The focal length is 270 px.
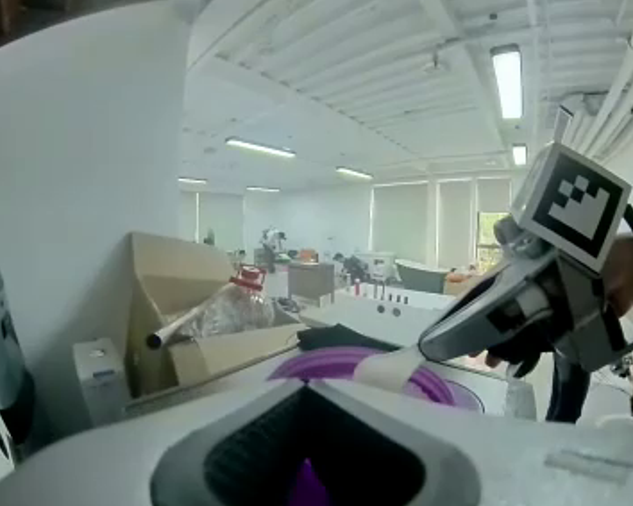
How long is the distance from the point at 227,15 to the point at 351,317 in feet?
10.63

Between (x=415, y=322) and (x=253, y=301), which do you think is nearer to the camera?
(x=253, y=301)

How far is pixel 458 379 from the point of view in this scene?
0.49m

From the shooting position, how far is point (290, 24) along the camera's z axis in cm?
155.0

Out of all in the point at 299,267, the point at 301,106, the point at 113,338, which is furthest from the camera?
the point at 299,267

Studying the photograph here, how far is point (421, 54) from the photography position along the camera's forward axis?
1.65 metres

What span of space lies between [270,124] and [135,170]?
2596 mm

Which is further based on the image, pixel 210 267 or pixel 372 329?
pixel 372 329

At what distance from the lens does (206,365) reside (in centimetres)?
63.7

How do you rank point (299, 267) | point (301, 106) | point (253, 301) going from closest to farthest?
point (253, 301) < point (301, 106) < point (299, 267)

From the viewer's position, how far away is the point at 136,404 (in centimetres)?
37.0

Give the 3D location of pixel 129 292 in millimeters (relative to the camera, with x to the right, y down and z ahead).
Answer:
(-906, 198, 1138)

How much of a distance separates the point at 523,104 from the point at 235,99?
2788mm

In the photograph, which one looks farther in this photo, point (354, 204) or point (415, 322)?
point (354, 204)

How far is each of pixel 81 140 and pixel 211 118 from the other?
2.55 m

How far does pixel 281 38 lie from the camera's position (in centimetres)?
170.7

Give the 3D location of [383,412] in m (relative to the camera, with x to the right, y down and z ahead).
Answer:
(0.022, 0.051, 0.078)

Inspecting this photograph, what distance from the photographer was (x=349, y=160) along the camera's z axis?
4.75 m

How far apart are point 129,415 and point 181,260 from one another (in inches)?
39.19

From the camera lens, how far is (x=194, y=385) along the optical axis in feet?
1.50

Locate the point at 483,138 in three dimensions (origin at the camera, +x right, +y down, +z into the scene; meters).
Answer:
(2.429, -1.630, 3.405)

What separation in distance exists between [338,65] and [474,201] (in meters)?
3.70

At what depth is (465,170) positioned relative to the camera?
14.891 feet
